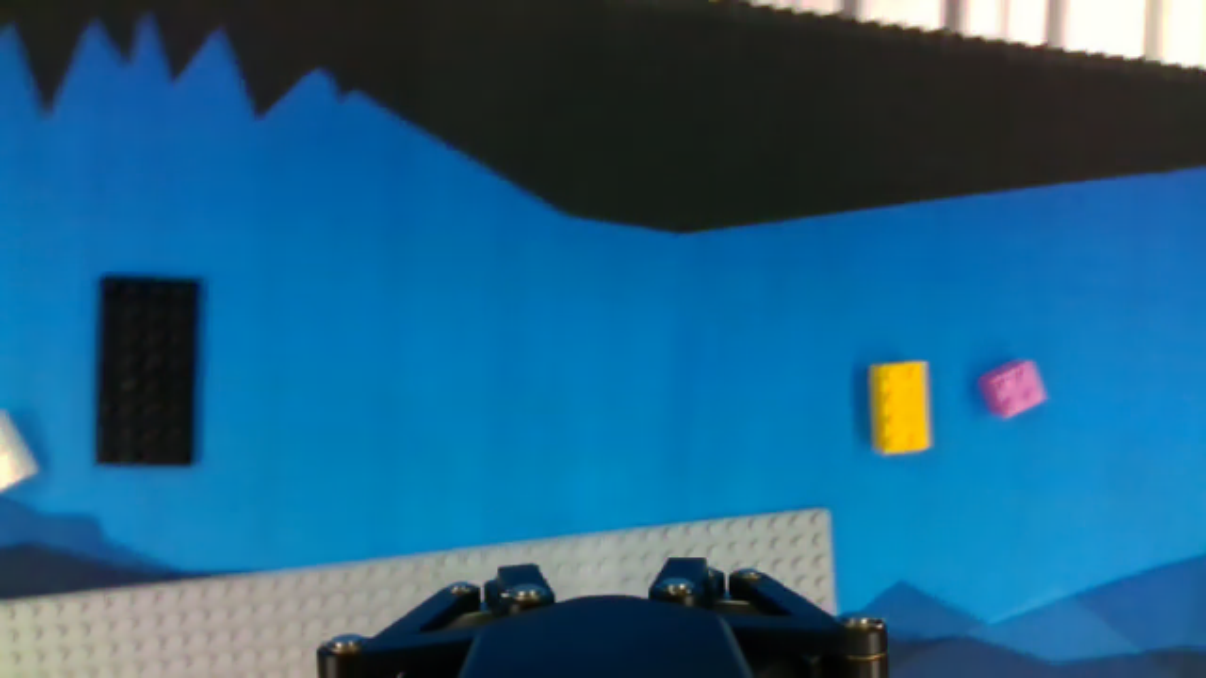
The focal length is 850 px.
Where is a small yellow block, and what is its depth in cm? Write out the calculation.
Pixel: (897, 377)
Endpoints: (898, 364), (901, 453)
Span in pixels = √((901 − 898)² + (453 − 364)²) = 89 px
True span ≈ 3.3 cm
Depth = focal length × true span ÷ span in pixels = 850 × 3.3 ÷ 89 = 31.5 cm
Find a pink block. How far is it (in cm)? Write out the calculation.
Pixel: (1010, 385)
Endpoints: (1003, 365), (1022, 410)
Span in pixels = √((1022 − 1003)² + (410 − 365)²) = 49 px
True span ≈ 1.8 cm
Depth = focal length × true span ÷ span in pixels = 850 × 1.8 ÷ 49 = 31.2 cm
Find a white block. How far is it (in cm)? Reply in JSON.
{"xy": [19, 468], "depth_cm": 28.4}
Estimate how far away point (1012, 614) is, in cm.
32.7
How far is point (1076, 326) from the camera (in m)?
0.32
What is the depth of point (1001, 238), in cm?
31.8
